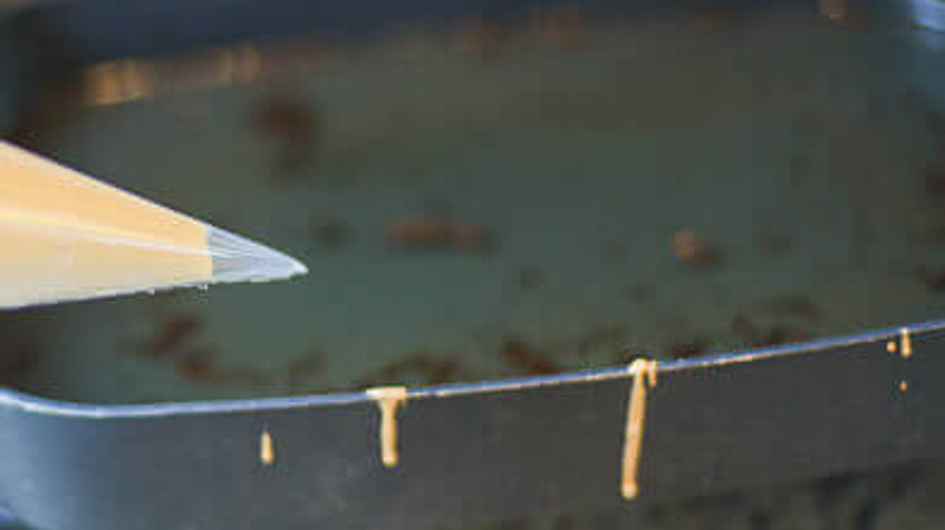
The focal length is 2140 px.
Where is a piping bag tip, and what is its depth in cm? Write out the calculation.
Pixel: (247, 258)
Edge pixels: (208, 249), (304, 273)
Apparent size = sqrt((304 - 208)**2 + (273 - 249)**2) = 99 px
Physical size ~ 2.2 cm
Depth = focal length * physical size / apparent size = 2140 * 2.2 / 99 = 47.6 cm
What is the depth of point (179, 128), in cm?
63.7
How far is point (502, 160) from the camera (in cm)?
61.7
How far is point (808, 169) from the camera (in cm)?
59.8
